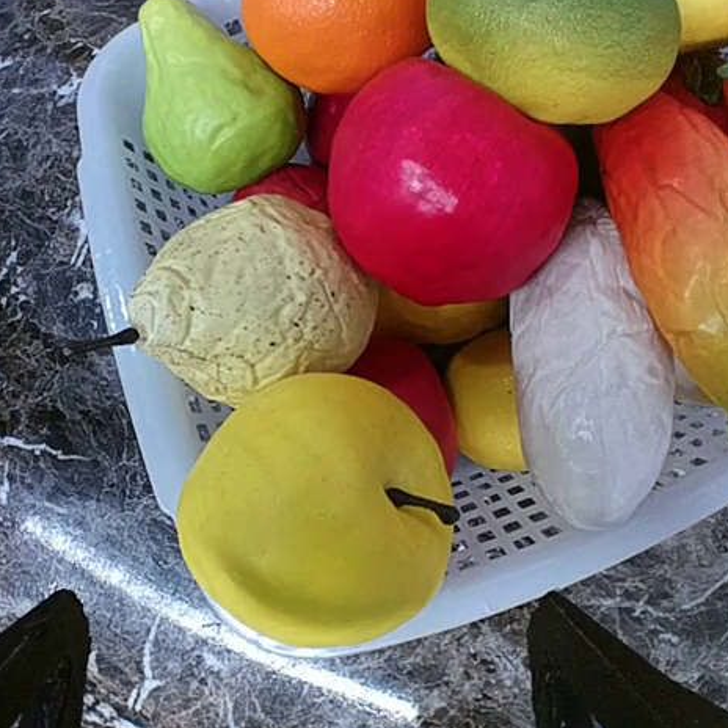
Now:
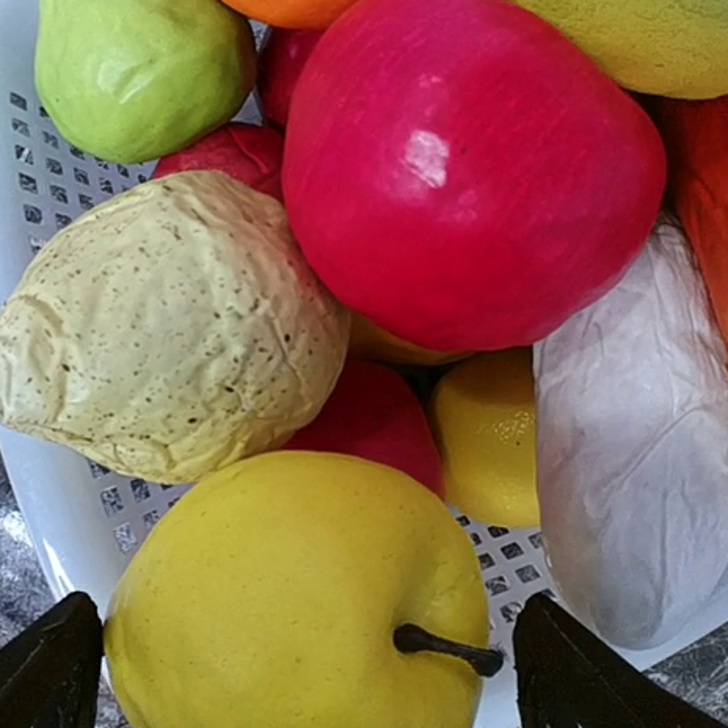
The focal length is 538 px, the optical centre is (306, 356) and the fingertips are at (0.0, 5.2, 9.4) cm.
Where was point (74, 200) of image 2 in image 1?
[171, 220]
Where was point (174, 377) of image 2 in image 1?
[262, 313]
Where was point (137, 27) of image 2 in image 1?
[223, 95]
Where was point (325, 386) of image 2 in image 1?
[360, 336]
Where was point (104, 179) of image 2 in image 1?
[190, 207]
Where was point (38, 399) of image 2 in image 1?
[172, 328]
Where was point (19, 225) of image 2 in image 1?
[137, 234]
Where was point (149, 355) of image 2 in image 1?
[247, 299]
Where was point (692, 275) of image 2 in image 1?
[620, 249]
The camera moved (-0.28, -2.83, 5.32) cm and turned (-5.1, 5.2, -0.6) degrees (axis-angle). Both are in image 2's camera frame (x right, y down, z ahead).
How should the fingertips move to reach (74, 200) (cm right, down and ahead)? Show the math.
In image 1: (171, 220)
Lens distortion: too large to triangulate
Estimated depth ≈ 14.8 cm
Right of the camera ≈ -7.0 cm
Down from the camera ≈ -4.8 cm
Offset = (right, down, depth) − fingertips = (-7.0, -4.8, 14.8) − (0.0, 5.2, 9.4) = (-7.0, -10.0, 5.4) cm
Between the fingers? no
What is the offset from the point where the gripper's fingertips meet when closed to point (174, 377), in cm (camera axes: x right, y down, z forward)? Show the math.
In image 1: (262, 313)
Lens distortion: small
Without the rotation = (262, 313) rotated by (5.1, -5.2, 0.6) degrees = (212, 263)
Disparity in y = 263 − 377 = -114 px
Pixels from centre = 263 − 356 = -93 px
Depth = (focal length × move down − pixels from centre × move ahead) ÷ disparity = (538 × (-2.83) − (-93) × 5.32) ÷ (-114) = (-1522.54 − (-494.76)) ÷ (-114) = -1027.78 ÷ (-114) = 9.0 cm
Right of the camera = (x − centre x) × depth ÷ focal length = (174 − 306) × 9.0 ÷ 538 = -2.2 cm
Down from the camera = (y − centre y) × depth ÷ focal length = (377 − 356) × 9.0 ÷ 538 = 0.4 cm
Offset = (right, down, depth) − fingertips = (-2.2, 0.4, 9.0) − (0.0, 5.2, 9.4) = (-2.2, -4.8, -0.4) cm
Between the fingers? no
